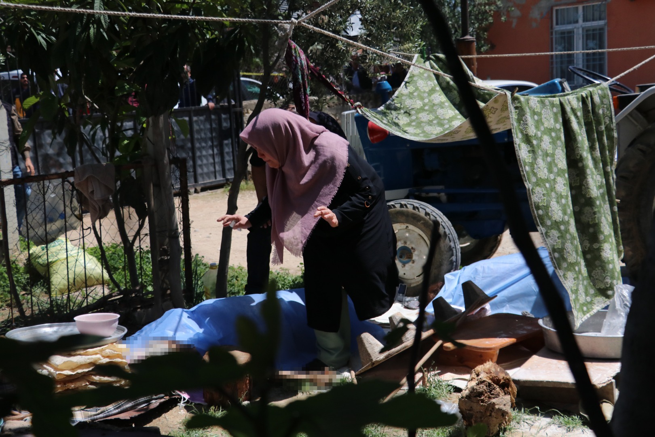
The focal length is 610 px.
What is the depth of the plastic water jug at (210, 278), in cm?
464.8
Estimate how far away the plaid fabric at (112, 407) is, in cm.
254.3
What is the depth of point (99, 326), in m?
3.348
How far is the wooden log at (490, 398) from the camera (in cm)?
268.0
